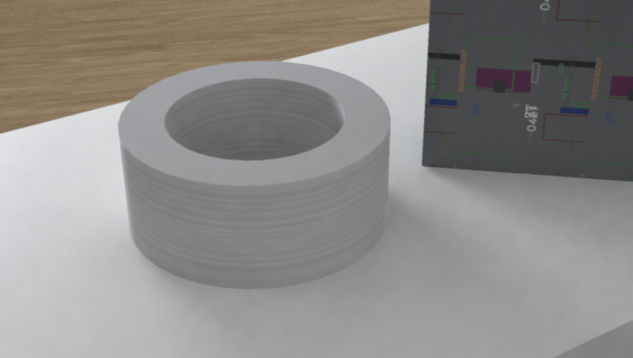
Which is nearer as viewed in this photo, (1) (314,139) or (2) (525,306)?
(2) (525,306)

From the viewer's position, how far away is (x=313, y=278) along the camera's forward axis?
16.54 inches

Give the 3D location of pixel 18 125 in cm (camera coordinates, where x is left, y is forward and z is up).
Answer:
(80.4, 282.0, 14.4)

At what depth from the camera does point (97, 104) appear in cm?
292.6

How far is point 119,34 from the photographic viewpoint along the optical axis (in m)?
3.36

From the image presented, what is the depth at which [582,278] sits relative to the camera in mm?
421

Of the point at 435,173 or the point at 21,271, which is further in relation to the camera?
the point at 435,173

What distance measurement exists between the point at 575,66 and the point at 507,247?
0.09 meters

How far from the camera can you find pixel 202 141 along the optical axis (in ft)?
1.57

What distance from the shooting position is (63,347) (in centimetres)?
38.5

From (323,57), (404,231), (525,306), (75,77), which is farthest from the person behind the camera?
(75,77)

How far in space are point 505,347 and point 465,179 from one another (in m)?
0.12

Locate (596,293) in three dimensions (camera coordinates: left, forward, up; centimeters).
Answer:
(-11.0, 41.2, -4.5)

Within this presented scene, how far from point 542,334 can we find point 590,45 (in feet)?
0.45

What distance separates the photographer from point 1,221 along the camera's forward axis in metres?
0.46

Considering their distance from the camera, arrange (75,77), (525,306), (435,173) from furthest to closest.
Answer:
1. (75,77)
2. (435,173)
3. (525,306)

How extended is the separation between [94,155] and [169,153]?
0.11 meters

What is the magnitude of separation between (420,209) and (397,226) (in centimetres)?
1.7

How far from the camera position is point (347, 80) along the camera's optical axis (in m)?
0.47

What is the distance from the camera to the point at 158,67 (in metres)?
3.14

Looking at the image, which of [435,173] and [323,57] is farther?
[323,57]

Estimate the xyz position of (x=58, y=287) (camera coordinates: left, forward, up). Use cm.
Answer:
(10.3, 41.8, -4.3)

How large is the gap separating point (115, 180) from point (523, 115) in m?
0.19
